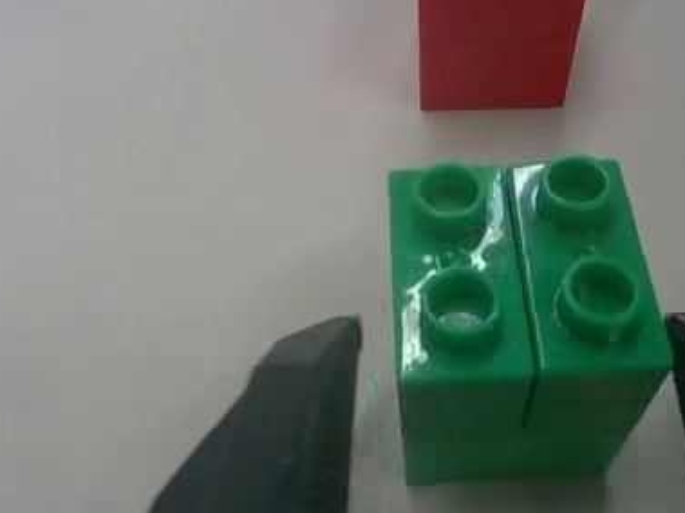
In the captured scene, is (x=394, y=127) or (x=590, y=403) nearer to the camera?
(x=590, y=403)

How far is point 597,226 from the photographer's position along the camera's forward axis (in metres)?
0.09

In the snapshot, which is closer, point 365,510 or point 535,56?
point 365,510

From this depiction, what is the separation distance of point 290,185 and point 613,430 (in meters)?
0.08

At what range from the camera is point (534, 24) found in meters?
0.14

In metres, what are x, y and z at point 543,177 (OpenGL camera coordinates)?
(0.026, 0.010, -0.089)

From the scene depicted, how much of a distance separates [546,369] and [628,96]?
0.315ft

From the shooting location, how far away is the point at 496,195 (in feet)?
0.31

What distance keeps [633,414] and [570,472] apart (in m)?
0.02

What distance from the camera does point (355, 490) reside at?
0.345 feet

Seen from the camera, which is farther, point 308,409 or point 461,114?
point 461,114

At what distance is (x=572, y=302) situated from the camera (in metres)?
0.08

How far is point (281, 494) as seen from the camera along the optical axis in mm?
63

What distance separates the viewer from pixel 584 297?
0.274 ft

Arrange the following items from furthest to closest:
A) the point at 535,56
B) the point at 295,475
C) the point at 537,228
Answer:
the point at 535,56, the point at 537,228, the point at 295,475

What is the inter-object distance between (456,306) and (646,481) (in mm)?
42

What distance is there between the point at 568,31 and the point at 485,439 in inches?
3.47

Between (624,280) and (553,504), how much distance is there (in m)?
0.04

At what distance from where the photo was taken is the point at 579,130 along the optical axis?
148mm

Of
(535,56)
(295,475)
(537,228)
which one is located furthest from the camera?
(535,56)

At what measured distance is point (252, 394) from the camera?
78 mm

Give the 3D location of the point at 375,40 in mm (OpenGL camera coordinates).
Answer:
(8, 51, -172)

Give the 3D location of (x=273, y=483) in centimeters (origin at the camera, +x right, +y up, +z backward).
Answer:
(-0.6, -2.0, -6.4)
